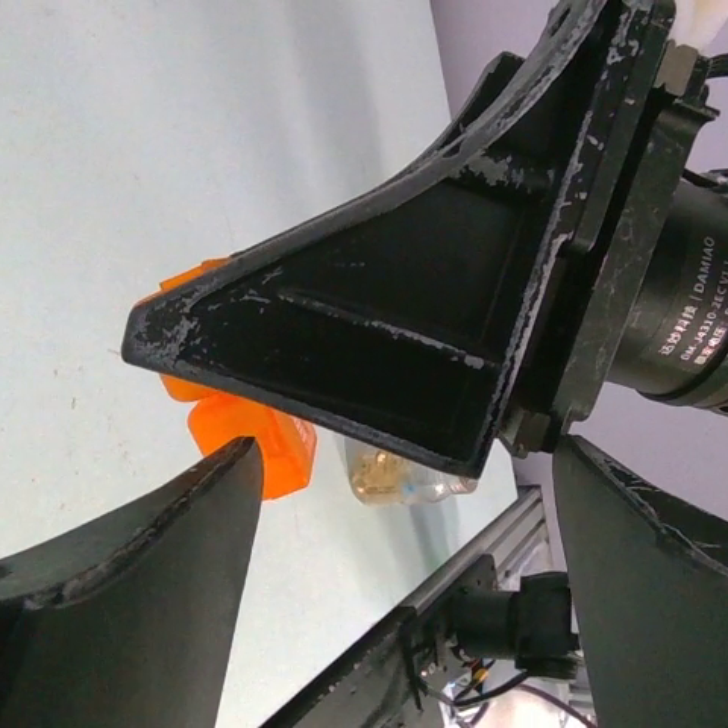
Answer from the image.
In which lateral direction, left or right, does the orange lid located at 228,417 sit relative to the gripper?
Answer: left
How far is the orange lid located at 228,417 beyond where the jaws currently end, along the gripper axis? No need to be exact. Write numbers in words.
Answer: one centimetre
